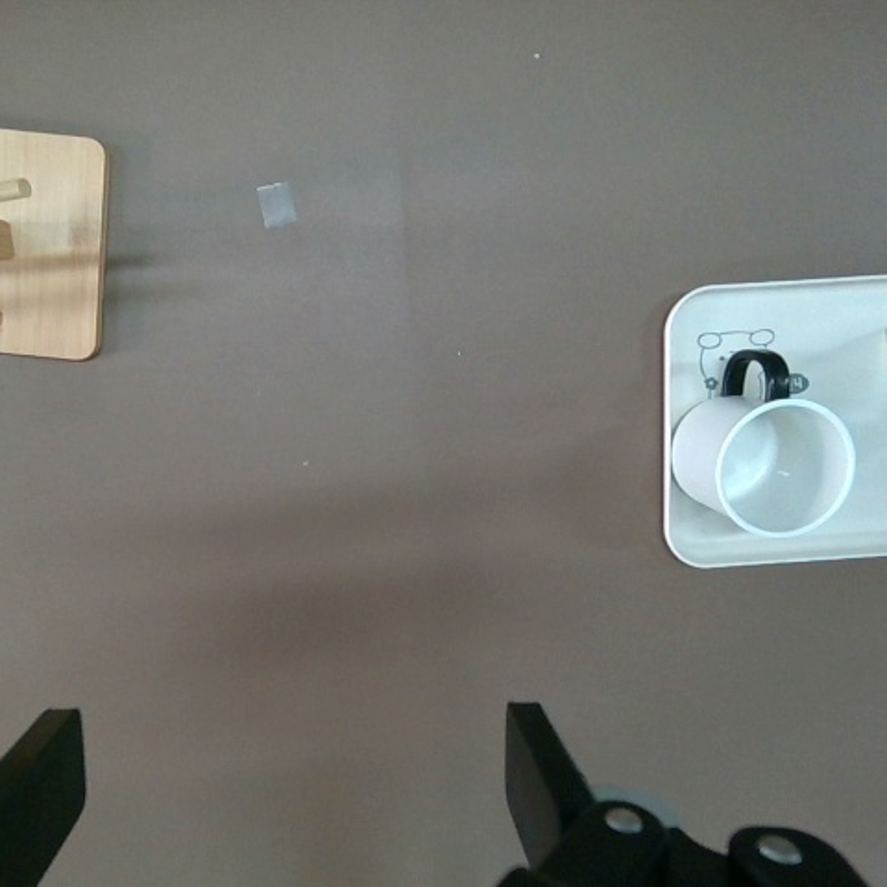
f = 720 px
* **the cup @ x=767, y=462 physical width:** 0.11 m
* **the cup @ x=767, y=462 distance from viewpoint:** 0.56 m
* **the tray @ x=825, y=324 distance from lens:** 0.54 m
